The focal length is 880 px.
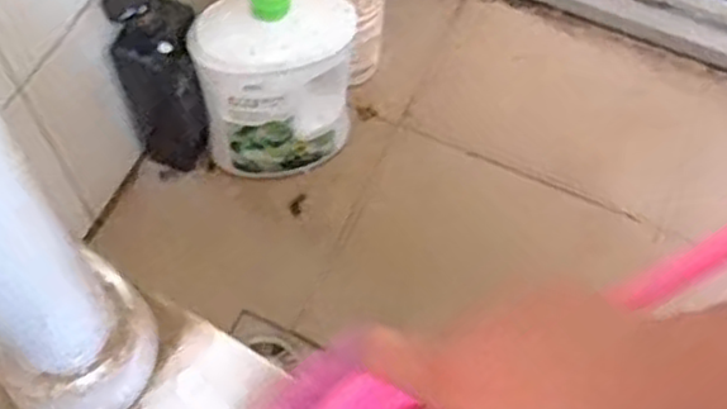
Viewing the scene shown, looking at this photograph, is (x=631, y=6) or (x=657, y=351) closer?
(x=657, y=351)

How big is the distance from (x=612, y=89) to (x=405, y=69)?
24.8 cm

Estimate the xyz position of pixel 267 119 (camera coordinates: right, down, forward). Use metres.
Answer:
(-0.093, -0.083, 0.857)

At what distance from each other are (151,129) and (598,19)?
21.47 inches

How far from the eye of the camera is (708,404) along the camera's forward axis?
35.3 cm

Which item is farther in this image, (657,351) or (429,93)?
(429,93)

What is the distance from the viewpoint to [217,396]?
45.3 centimetres

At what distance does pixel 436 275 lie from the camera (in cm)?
93.8

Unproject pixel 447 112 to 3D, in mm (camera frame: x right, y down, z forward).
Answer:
(99, -109, 1036)

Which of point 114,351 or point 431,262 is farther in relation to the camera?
point 431,262

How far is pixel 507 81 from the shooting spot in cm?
106.0

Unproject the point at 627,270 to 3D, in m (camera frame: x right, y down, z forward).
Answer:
(0.276, 0.068, 0.939)

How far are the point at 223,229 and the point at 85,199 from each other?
0.775ft

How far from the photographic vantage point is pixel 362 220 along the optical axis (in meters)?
0.947

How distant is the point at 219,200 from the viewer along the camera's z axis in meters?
1.090

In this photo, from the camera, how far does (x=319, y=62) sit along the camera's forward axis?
0.807 metres

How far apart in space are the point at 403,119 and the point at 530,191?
0.166 metres

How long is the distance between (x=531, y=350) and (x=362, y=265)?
1.809ft

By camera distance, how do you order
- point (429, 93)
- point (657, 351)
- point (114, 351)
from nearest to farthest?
point (657, 351)
point (114, 351)
point (429, 93)

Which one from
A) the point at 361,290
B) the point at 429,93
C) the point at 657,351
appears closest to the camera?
the point at 657,351

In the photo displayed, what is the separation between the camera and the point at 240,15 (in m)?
0.777

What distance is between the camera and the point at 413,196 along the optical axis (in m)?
0.981

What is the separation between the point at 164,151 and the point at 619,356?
67.8cm
